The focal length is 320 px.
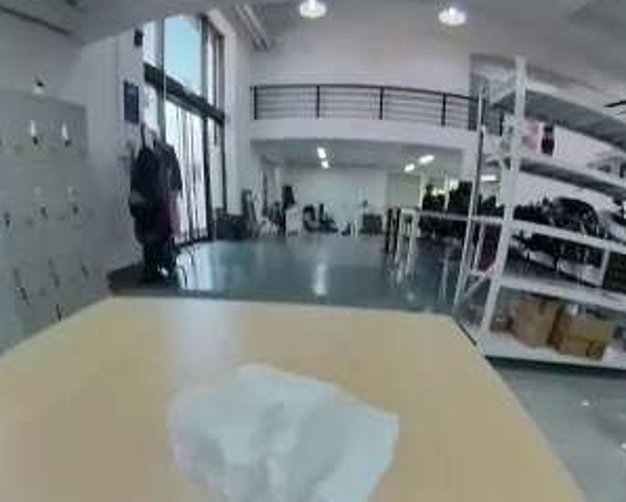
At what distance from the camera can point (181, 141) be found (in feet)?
15.692

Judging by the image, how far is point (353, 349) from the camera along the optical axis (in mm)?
578

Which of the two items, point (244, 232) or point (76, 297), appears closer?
point (76, 297)

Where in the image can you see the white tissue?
(280, 440)

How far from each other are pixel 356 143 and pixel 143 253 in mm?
3929

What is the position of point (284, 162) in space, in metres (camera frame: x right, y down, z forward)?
(-0.471, -1.527, 5.689)

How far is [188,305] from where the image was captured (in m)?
0.830

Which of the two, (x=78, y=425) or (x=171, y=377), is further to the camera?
(x=171, y=377)

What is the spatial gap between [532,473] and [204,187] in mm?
5731

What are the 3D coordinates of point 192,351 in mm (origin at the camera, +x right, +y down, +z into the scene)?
(-225, 178, 544)

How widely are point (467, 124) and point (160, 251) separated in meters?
5.184

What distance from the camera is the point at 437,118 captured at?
17.835 feet

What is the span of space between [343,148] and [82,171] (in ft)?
13.893

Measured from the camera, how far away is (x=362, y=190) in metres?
5.612

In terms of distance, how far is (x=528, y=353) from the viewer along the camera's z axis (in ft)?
6.236

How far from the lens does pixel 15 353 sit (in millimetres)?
489

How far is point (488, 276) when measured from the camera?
6.407 feet

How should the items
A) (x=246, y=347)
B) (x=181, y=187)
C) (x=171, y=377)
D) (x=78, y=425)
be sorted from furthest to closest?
(x=181, y=187)
(x=246, y=347)
(x=171, y=377)
(x=78, y=425)
